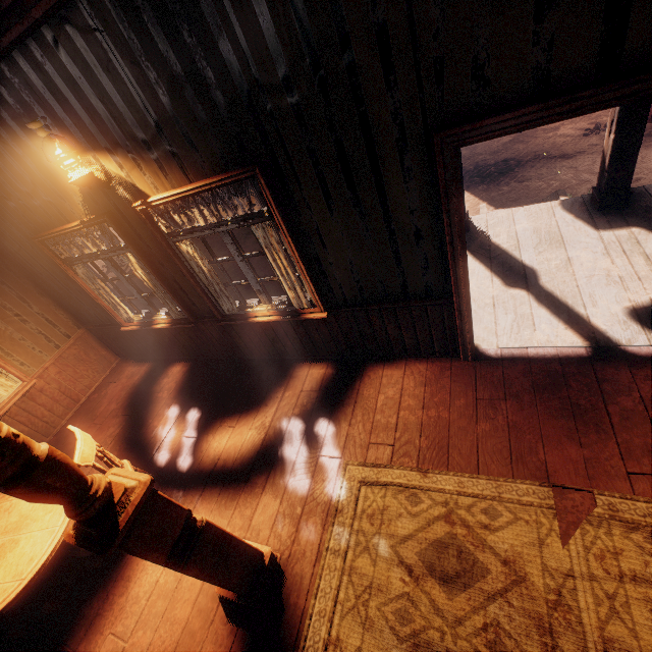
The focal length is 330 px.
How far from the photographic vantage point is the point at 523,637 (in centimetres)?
199

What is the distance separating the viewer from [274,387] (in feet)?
14.0

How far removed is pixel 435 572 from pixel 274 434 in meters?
2.02

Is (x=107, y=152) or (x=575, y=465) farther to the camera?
(x=107, y=152)

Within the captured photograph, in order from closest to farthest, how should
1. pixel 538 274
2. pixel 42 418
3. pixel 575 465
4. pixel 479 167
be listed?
1. pixel 575 465
2. pixel 538 274
3. pixel 42 418
4. pixel 479 167

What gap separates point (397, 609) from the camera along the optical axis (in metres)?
2.28

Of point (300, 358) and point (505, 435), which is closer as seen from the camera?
point (505, 435)

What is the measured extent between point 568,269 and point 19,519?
20.9 feet

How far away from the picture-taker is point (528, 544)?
2.28 meters

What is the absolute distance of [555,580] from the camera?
2.11 meters

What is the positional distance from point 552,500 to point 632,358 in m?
1.59

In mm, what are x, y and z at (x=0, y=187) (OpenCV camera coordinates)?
(-3742, -1587, 3748)

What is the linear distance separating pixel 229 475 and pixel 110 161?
3.35m

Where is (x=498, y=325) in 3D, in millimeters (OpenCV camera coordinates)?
(1966, -6, 3711)

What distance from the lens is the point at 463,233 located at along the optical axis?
2.54 m

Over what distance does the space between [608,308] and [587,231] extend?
148 cm

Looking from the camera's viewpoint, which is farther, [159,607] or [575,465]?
[159,607]

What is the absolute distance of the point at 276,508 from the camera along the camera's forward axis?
311 cm

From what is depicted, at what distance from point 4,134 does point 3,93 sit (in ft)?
1.59

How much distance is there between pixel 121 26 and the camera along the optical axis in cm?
224

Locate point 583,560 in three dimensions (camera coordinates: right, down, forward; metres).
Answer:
(1.68, 1.54, 2.13)

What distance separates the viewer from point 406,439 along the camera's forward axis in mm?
3150

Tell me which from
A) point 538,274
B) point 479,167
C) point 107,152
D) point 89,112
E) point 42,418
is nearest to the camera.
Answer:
point 89,112
